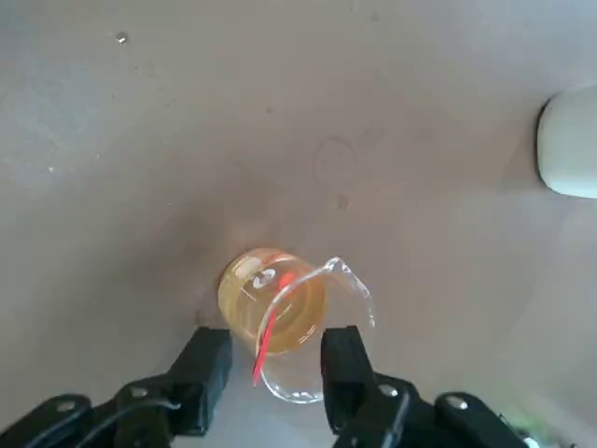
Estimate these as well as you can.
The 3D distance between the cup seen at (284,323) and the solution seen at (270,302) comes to 68 millimetres.
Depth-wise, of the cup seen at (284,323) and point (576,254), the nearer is the cup seen at (284,323).
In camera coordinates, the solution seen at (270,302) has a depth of 203 millimetres.
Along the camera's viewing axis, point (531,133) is 412 millimetres out.
